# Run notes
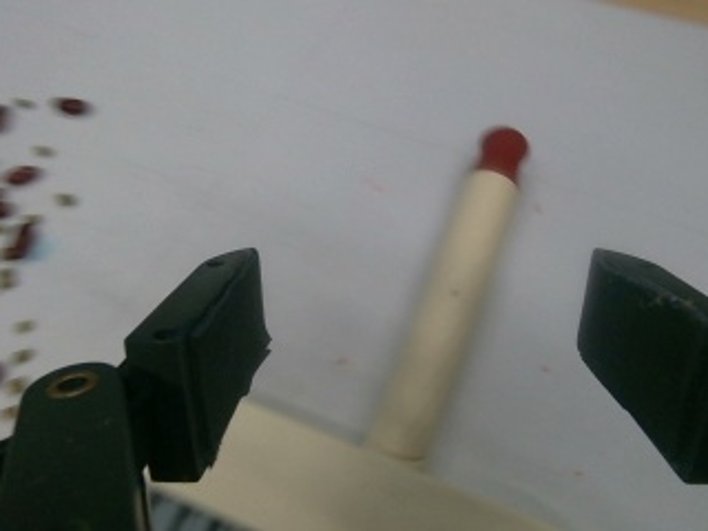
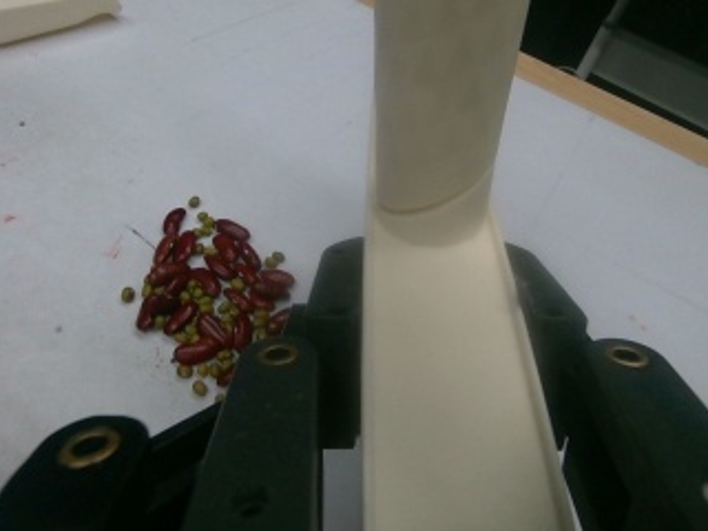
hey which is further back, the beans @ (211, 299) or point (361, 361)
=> I'd go with the beans @ (211, 299).
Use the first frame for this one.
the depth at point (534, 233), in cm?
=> Estimated at 20.1cm.
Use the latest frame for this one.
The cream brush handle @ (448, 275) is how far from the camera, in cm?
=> Around 9.0cm.
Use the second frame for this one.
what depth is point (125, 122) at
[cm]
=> Its depth is about 24.7cm.
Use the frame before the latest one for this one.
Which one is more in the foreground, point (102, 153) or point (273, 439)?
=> Point (273, 439), by the look of it.
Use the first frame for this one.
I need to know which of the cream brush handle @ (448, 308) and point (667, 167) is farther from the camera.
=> Point (667, 167), it's more distant.
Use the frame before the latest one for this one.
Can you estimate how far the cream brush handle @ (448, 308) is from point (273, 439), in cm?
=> approx 7.8cm
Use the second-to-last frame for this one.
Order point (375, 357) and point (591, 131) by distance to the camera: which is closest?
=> Point (375, 357) is closer to the camera.
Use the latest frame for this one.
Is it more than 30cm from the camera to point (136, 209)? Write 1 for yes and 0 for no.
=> 0
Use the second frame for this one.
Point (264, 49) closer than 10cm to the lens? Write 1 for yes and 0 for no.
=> 0
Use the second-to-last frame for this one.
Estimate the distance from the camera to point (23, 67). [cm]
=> Its depth is about 25.4cm.
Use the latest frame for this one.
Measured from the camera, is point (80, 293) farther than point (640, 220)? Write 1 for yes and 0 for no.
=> 0
